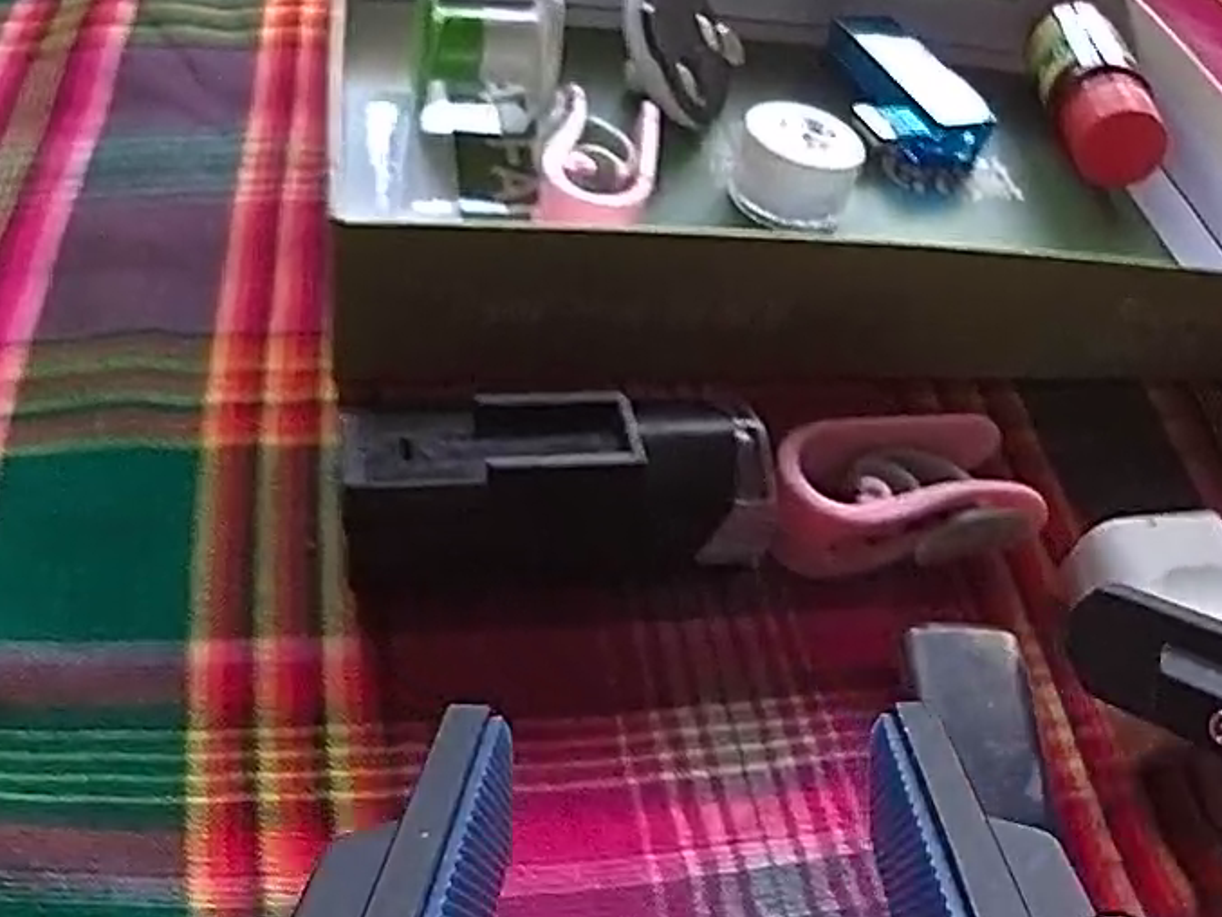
Would light from a torch held at the white charger have to travel left or right across the picture to reach the pink clip?
A) right
B) left
Answer: B
Is it wrong to say the black block near (544,477) isn't to the left of the pink clip?
A) no
B) yes
Answer: B
If someone looks at a mirrored copy of this photo, which side, left or right, should they search for the white charger?
A) left
B) right
Answer: A
